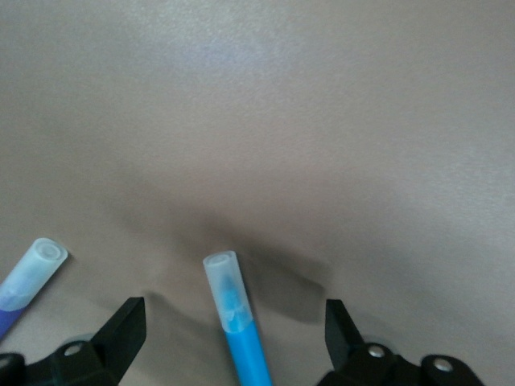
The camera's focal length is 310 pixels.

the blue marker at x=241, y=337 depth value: 147 millimetres
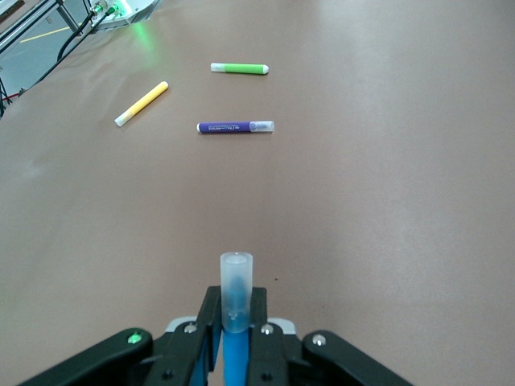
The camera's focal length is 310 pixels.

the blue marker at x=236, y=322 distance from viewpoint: 146 millimetres
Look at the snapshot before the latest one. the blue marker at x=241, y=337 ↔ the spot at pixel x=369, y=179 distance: 95 millimetres
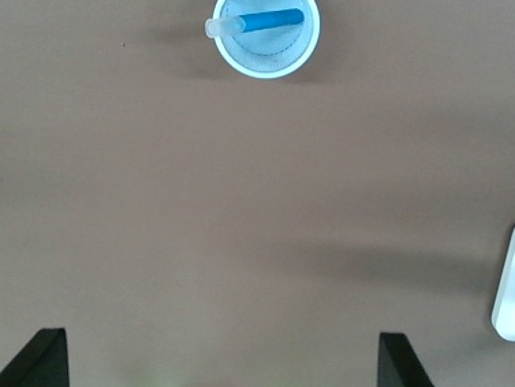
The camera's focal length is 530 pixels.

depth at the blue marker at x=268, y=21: 473 millimetres
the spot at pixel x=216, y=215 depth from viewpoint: 612 millimetres
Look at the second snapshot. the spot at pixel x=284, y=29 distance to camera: 657 millimetres
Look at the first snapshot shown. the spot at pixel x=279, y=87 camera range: 133 millimetres
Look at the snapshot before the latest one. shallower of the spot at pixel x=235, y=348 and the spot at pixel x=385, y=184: the spot at pixel x=235, y=348
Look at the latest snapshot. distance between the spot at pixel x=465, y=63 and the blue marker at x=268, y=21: 219 millimetres
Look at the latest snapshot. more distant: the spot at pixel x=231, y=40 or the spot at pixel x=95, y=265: the spot at pixel x=95, y=265
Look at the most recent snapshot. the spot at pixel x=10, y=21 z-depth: 526 millimetres
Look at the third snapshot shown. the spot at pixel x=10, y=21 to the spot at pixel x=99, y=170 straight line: 179 millimetres
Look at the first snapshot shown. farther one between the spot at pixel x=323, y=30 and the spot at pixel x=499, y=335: the spot at pixel x=499, y=335
